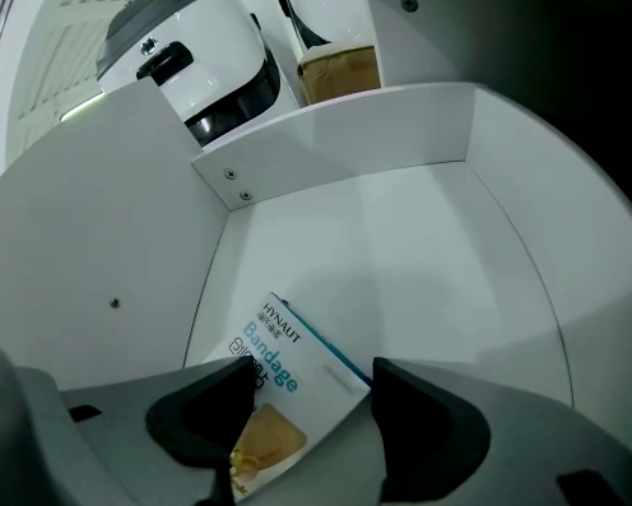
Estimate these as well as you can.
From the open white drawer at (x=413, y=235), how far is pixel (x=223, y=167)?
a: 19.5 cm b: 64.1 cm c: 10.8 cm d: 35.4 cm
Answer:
a
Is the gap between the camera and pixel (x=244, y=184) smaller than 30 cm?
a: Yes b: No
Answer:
a
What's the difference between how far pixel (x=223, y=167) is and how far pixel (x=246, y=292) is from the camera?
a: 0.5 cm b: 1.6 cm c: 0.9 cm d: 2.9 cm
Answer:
d
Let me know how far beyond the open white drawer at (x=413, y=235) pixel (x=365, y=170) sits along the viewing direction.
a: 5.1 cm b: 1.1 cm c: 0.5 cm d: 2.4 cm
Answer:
a
